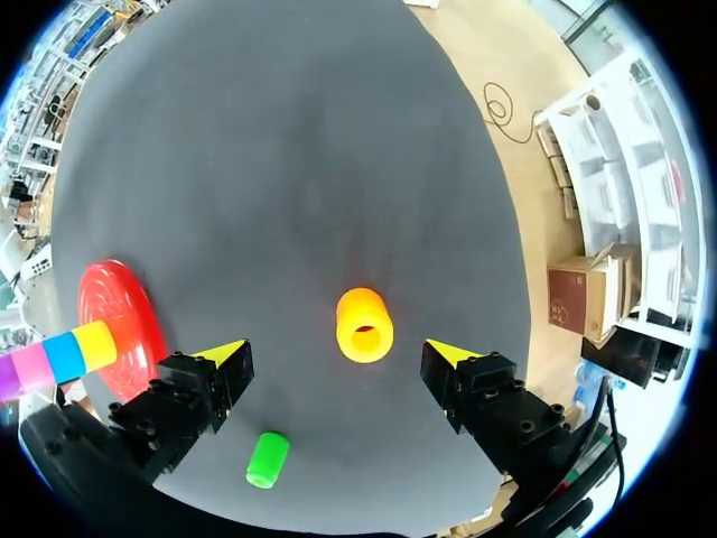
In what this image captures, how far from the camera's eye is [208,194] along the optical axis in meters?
0.160

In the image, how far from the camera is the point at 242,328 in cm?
16.4

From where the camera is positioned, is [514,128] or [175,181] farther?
[514,128]

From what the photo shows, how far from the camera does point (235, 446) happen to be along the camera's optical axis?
17.3cm

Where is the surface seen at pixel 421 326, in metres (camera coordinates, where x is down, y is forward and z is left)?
(0.046, 0.159, -0.054)

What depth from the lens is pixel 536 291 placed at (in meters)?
0.857

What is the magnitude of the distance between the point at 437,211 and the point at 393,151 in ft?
0.171

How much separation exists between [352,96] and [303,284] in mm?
147

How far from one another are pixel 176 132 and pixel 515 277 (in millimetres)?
327

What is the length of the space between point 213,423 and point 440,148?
209mm

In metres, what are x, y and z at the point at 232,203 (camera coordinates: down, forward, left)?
(-0.044, 0.159, 0.084)

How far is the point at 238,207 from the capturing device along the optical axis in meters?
0.159

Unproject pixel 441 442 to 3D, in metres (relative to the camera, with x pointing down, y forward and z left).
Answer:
(0.173, 0.164, -0.092)

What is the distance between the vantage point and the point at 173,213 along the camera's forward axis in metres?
0.162

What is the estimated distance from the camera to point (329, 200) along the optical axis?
0.514 feet

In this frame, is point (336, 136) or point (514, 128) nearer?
point (336, 136)

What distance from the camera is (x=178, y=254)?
0.535ft

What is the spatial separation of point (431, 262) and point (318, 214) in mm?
84

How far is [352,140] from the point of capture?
0.154 metres

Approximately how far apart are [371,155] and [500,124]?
112.0 centimetres
